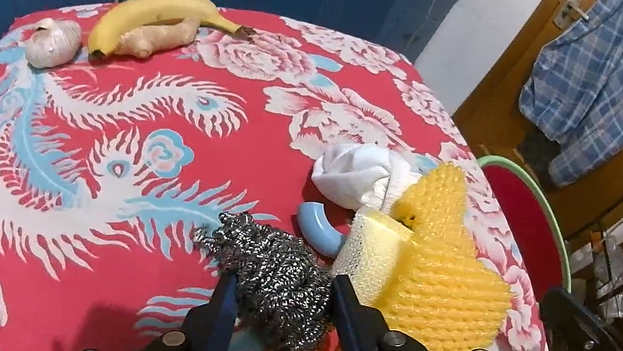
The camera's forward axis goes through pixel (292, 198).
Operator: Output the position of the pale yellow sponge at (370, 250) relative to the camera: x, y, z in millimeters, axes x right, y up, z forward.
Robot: (39, -21, 134)
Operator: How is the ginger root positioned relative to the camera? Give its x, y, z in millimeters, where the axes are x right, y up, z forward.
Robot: (-120, 133, 194)
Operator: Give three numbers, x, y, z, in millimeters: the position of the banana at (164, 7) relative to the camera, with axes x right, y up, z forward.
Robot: (-119, 191, 223)
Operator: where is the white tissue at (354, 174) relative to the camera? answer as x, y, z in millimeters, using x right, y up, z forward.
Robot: (33, 15, 142)
